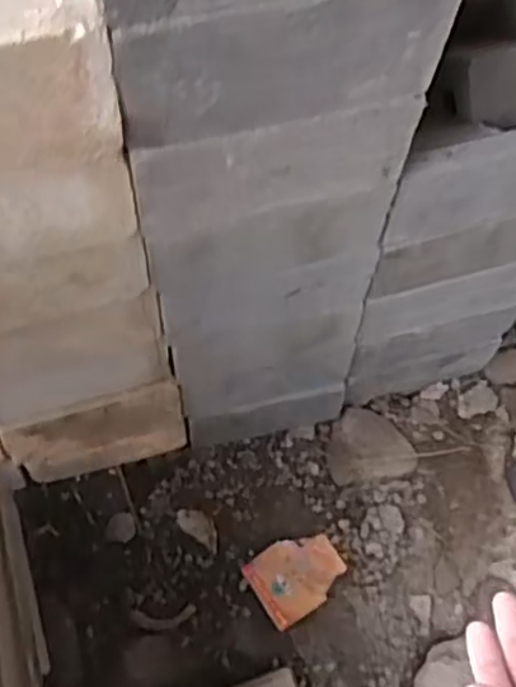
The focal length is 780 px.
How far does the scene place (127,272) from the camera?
24.48 inches

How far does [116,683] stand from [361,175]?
644 mm

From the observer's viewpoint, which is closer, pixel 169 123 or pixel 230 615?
pixel 169 123

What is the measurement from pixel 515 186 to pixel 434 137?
8.3cm

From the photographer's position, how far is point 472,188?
66.2 centimetres

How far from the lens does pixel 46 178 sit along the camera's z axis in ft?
1.537

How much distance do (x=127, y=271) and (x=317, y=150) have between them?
0.604 feet

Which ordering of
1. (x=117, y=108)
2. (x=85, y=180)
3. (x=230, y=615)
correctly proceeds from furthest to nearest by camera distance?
(x=230, y=615) → (x=85, y=180) → (x=117, y=108)

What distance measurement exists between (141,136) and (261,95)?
0.076 metres

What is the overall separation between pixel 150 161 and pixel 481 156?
28.4 centimetres

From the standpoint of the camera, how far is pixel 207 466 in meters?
1.005

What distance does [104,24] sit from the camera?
0.387 m

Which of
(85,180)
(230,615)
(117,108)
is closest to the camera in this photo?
(117,108)

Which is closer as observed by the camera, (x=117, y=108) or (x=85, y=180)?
(x=117, y=108)

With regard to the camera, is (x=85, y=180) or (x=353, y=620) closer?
(x=85, y=180)

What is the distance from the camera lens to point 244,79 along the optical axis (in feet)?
1.478

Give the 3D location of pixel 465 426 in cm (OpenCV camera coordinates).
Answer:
(26.7, 10.6, 107.2)

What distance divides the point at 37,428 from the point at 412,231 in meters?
0.436

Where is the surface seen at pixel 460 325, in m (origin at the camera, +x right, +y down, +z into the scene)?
(0.226, -0.023, 0.925)

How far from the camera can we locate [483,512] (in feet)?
3.372

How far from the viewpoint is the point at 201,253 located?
61.6 cm

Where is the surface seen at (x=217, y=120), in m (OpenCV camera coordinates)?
(-0.026, -0.139, 0.476)

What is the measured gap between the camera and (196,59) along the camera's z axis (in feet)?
1.384
